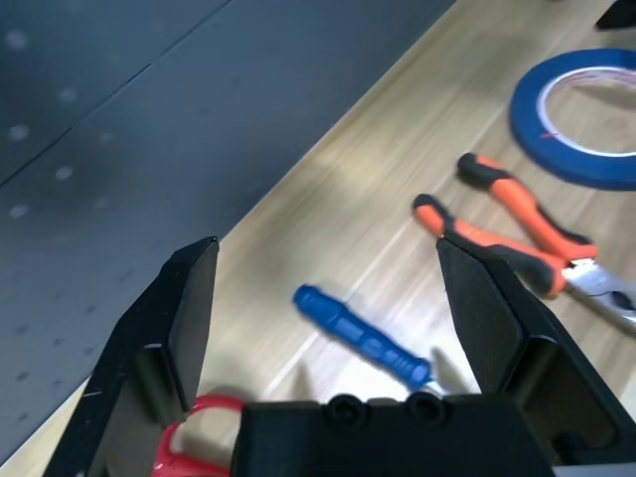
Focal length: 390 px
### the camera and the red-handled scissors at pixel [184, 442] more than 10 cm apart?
Yes

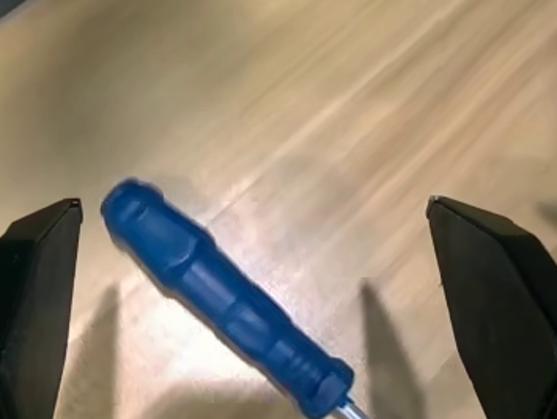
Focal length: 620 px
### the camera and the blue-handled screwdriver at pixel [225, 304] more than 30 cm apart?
No

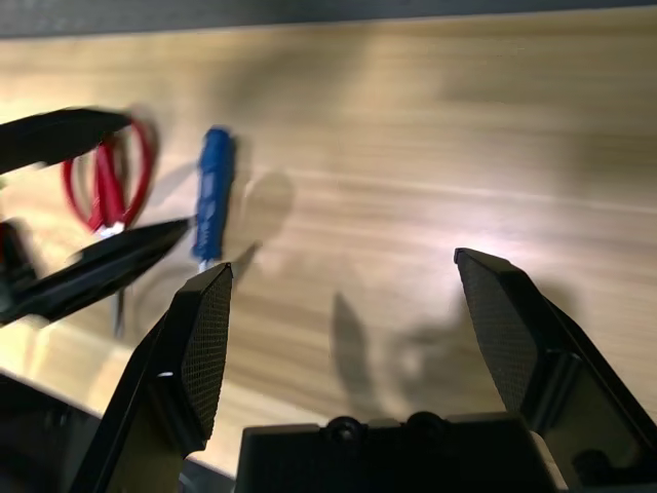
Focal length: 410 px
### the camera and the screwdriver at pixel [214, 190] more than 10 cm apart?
Yes

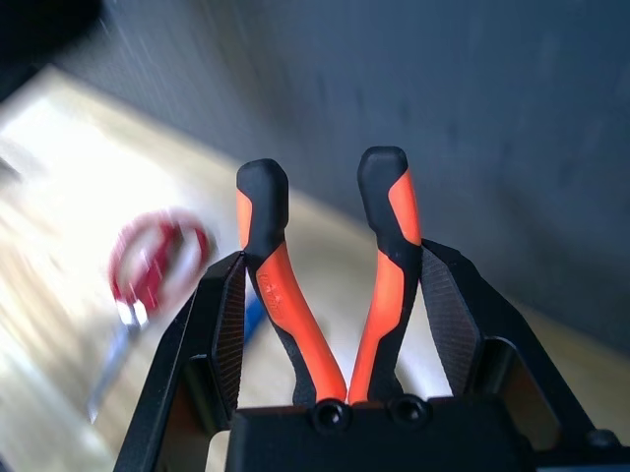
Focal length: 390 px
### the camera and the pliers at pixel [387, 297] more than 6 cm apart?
Yes

